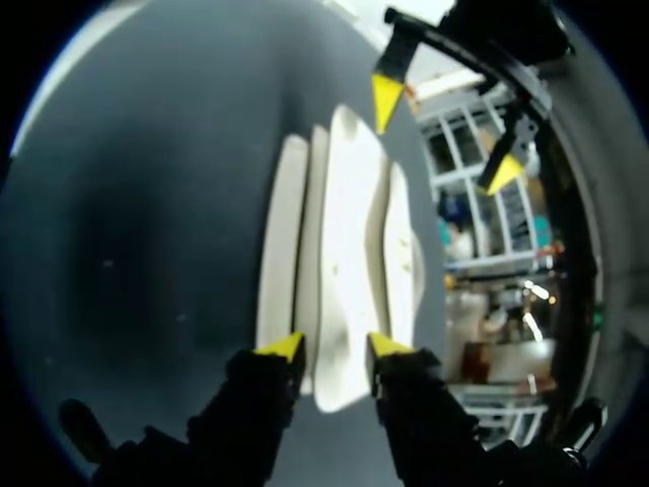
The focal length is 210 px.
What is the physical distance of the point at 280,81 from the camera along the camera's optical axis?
172mm

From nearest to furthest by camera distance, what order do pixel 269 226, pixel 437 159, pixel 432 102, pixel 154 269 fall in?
pixel 154 269
pixel 269 226
pixel 432 102
pixel 437 159

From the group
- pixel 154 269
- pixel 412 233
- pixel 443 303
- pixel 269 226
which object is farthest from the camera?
pixel 443 303

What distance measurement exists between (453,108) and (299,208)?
143.25 inches

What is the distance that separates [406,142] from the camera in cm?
41.7

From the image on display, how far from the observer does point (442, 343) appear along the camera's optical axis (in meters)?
0.42

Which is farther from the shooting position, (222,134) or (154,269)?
(222,134)

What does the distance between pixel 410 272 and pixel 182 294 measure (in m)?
0.18

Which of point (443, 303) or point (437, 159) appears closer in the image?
point (443, 303)

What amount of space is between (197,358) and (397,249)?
0.534 feet

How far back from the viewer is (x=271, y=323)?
5.12 inches

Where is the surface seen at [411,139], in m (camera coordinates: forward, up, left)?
(0.456, 0.277, -0.189)

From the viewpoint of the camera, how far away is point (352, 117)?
0.14 m

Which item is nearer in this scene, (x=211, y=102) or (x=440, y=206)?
(x=211, y=102)

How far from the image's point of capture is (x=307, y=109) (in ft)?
0.65

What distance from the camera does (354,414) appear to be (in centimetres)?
18.2

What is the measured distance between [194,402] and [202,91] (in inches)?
8.56

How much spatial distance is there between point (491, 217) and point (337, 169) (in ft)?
10.59

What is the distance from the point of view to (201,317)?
10.4 centimetres

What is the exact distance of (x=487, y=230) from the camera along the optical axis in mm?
2326

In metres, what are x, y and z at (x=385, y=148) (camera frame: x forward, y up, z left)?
(0.325, 0.173, -0.086)

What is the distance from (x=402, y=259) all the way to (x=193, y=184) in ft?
0.55

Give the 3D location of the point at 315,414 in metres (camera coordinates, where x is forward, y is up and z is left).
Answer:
(0.148, -0.140, 0.016)
